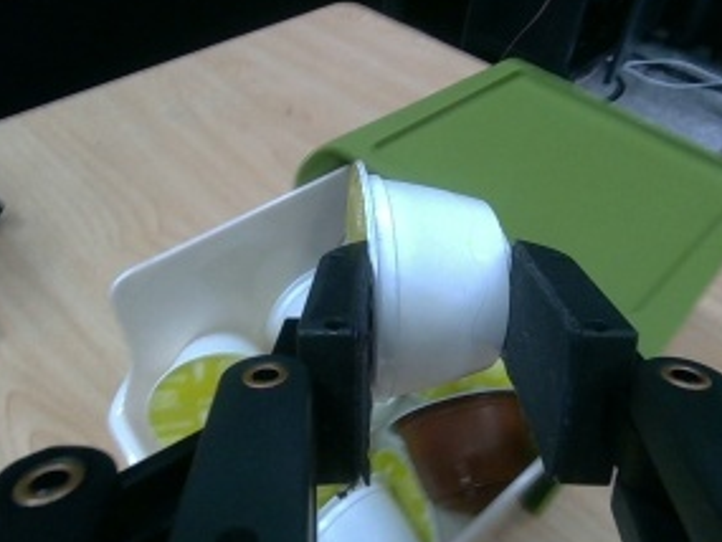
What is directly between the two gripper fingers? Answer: A small white pod is held between the two gripper fingers.
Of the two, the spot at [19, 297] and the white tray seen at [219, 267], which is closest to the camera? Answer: The white tray seen at [219, 267].
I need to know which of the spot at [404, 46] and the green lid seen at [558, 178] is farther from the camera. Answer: The spot at [404, 46].
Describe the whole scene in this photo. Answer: A black two-fingered gripper holds a small white pod above a white container with more pods in it, some with yellow-green tops and one with a brown body. The container is on a light wooden table, with a flat green object behind it. The background beyond the table is mostly dark, with a pale cable at the upper right.
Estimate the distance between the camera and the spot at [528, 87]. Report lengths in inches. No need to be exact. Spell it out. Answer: Ten inches.
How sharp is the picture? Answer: Somewhat soft and slightly grainy
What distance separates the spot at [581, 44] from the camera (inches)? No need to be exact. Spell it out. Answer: Sixty-seven inches.
